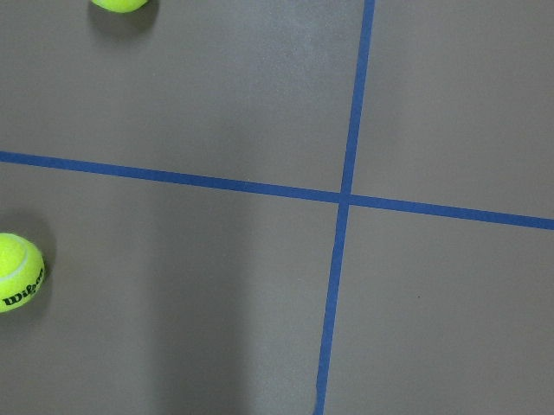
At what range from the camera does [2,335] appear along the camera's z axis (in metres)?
0.386

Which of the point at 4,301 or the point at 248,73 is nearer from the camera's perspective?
the point at 4,301

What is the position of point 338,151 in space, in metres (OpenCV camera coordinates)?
(0.059, -0.053, 0.386)

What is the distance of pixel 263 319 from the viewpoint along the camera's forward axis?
384 mm

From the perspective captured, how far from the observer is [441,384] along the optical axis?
382 mm

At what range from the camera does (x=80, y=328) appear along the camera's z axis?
1.264 feet

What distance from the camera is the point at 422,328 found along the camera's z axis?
1.255 ft

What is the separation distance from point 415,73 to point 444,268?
0.190 meters

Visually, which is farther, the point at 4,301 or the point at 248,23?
the point at 248,23

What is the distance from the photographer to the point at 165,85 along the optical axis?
388mm

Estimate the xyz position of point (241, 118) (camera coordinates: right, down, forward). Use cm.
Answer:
(-3.5, -8.6, 38.7)

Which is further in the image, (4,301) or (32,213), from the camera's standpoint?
(32,213)

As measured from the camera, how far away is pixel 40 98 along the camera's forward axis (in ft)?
1.277

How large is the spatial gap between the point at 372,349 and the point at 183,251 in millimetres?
205

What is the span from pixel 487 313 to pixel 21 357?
0.452 m

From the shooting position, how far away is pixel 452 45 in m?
0.386

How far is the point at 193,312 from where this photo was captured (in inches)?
15.16

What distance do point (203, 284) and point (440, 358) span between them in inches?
9.35

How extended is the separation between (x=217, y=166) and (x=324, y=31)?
16.7 cm

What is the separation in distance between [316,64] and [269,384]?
0.312 meters

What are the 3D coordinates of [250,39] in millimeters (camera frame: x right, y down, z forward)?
(-26, -163, 389)
